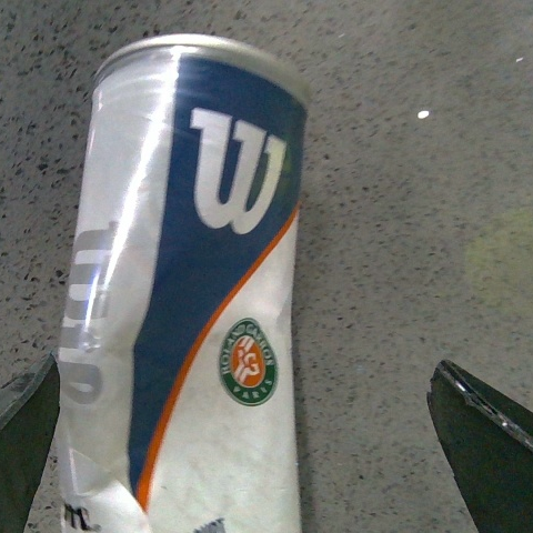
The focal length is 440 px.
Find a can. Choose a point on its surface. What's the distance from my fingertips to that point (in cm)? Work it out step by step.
Where the fingertips would meet: at (237, 371), depth: about 10.0 cm
Can: at (176, 430), depth: about 11.5 cm
Ahead = object depth - fingertip depth = 11.5 - 10.0 = 1.5 cm
Right of the fingertips: about -1.5 cm
Down from the fingertips: about 1.9 cm
Straight-line distance = sqrt(ahead^2 + right^2 + down^2) = sqrt(1.5^2 + (-1.5)^2 + 1.9^2) = 2.8 cm
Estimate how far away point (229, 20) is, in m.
0.203
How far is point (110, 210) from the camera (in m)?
0.116
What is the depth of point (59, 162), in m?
0.175
